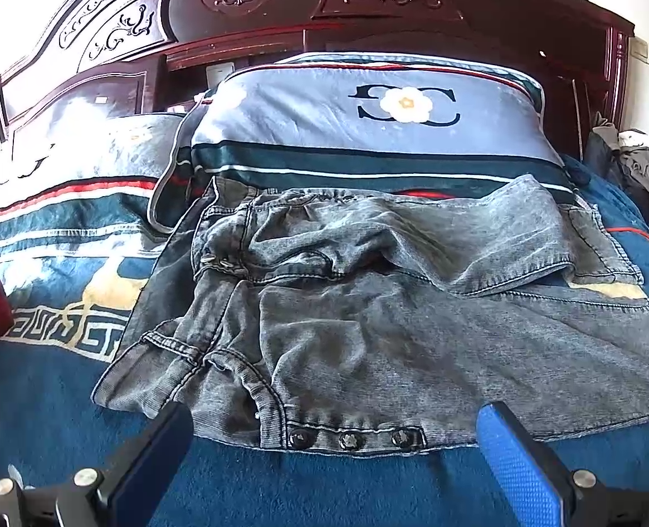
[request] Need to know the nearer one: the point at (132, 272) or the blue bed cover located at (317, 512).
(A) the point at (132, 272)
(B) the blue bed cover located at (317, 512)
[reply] B
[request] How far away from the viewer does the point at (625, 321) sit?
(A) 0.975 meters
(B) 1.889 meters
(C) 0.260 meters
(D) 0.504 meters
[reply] C
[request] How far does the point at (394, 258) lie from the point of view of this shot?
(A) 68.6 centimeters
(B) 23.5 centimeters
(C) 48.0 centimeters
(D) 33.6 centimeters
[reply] D
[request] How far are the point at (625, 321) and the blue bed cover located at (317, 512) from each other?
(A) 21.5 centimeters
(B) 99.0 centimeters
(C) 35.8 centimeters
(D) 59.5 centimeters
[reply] C
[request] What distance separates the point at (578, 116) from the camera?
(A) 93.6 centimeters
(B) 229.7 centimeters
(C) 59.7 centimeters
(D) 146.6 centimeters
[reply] C
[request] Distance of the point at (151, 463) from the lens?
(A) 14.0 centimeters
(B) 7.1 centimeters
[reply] B
